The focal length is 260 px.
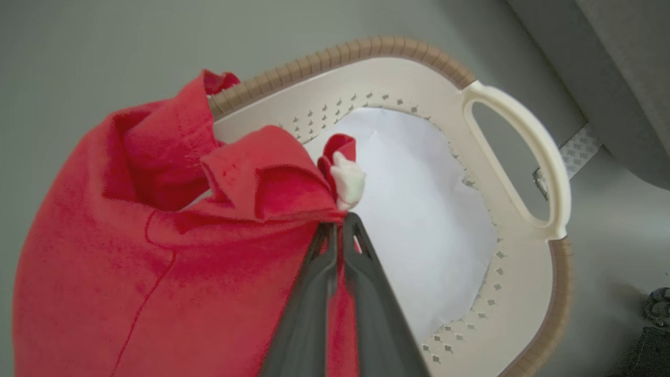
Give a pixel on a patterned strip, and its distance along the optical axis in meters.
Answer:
(575, 152), 0.337 meters

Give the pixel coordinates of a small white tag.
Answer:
[348, 183]

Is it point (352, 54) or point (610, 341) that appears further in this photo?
point (610, 341)

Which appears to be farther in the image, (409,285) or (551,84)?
(551,84)

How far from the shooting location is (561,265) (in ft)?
0.530

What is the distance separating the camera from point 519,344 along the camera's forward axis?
0.539ft

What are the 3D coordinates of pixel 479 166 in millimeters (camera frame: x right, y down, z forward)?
(111, -25, 195)

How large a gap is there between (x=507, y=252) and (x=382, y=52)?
0.178m

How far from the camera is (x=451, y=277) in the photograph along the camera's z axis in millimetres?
238

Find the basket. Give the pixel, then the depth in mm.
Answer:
(523,294), 182 mm

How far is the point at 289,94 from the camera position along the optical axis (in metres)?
0.165

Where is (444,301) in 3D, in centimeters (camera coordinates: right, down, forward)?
(10.2, 9.5, 23.7)

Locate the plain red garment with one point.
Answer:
[157, 251]

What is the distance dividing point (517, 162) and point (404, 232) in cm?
21.5

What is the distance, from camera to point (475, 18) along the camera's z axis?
0.345 meters

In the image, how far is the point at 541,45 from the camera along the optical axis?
31.3 cm

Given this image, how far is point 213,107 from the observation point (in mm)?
142

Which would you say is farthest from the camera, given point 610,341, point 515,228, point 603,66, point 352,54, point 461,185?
point 610,341

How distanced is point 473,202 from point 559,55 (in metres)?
0.248

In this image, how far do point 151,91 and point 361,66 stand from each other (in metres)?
0.263

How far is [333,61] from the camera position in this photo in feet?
0.525
